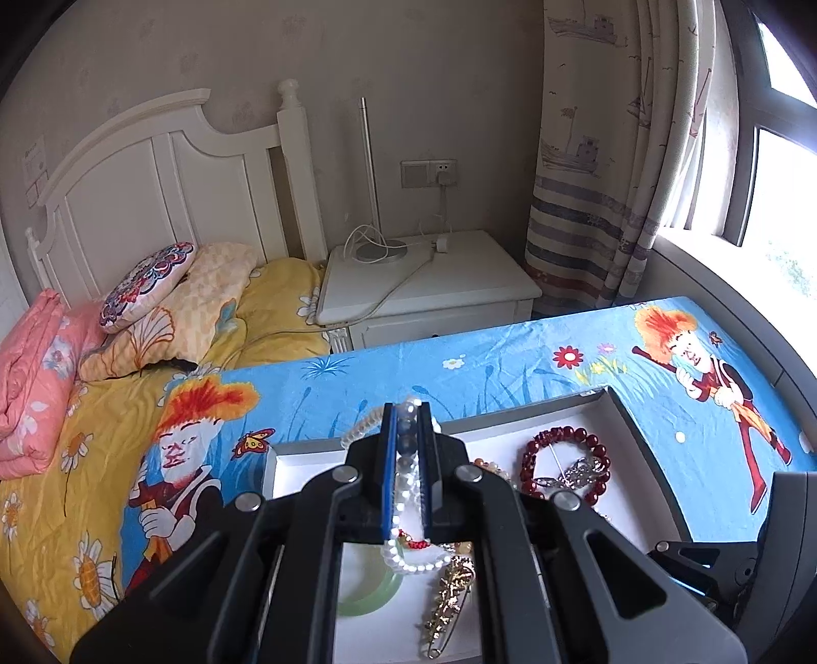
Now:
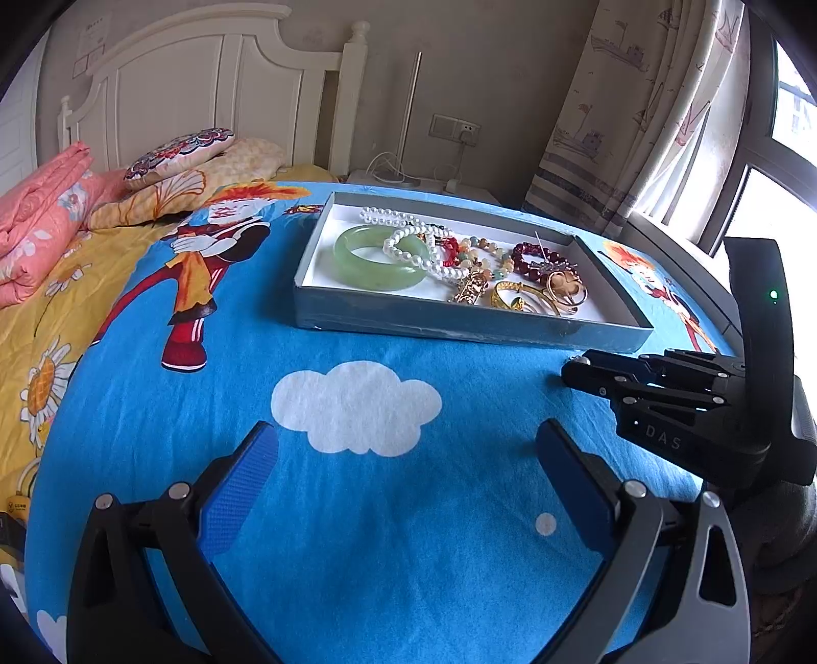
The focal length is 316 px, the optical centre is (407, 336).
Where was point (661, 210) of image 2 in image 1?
[682, 214]
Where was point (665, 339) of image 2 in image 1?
[719, 485]
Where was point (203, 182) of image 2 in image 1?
[171, 324]
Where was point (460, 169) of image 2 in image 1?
[447, 218]
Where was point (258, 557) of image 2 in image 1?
out of view
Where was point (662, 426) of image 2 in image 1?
moved
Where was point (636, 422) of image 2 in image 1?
moved
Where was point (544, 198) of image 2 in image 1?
[548, 236]
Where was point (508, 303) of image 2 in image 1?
hidden
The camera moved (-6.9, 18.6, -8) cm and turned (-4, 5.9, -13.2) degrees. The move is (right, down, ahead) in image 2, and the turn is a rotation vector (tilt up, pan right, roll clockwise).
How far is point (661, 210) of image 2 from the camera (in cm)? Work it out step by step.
Match in image 1: (682, 214)
Lens distortion: too large to triangulate
Depth by eye ≈ 61.9 cm
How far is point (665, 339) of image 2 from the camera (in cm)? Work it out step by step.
Match in image 1: (719, 485)
Lens distortion: too large to triangulate
Depth by eye ≈ 27.6 cm
